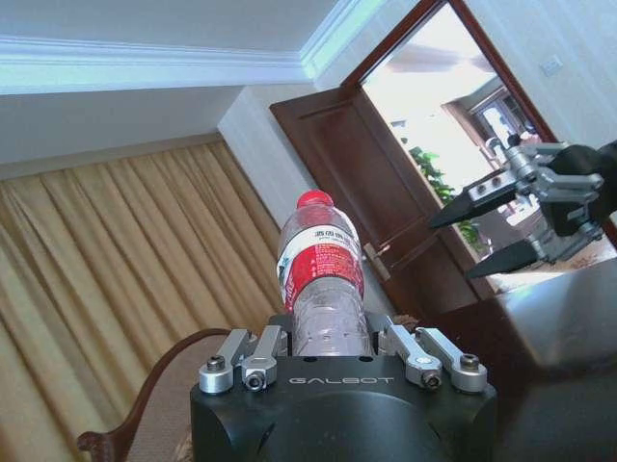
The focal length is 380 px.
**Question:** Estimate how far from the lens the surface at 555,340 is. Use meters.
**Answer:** 0.52

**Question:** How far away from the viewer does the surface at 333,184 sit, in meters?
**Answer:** 2.29

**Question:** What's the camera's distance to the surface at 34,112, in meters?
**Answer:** 1.66

